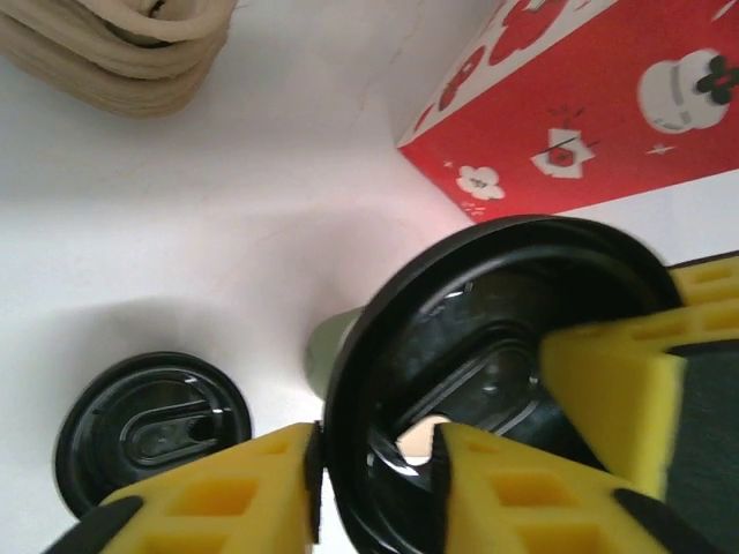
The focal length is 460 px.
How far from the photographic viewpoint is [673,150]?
233 millimetres

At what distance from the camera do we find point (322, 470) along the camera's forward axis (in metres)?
0.093

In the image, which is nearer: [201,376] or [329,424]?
[329,424]

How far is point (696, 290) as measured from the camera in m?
0.108

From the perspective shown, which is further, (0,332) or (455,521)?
(0,332)

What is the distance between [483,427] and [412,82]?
0.331 m

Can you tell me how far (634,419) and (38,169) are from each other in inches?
12.33

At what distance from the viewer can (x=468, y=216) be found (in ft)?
1.287

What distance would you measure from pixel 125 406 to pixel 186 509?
0.197 meters

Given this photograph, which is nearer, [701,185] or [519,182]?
[519,182]

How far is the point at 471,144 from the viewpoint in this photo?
12.21 inches

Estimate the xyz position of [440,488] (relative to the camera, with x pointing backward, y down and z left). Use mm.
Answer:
(-84, 40, -13)

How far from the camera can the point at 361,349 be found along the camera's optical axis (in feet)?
0.283

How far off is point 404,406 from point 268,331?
0.690 feet

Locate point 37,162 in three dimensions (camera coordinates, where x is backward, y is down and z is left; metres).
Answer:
(-0.262, -0.067, 0.194)

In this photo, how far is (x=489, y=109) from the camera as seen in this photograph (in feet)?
0.916

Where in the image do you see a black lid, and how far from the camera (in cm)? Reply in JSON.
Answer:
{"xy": [497, 369], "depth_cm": 11.7}

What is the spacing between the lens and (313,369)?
0.311 m
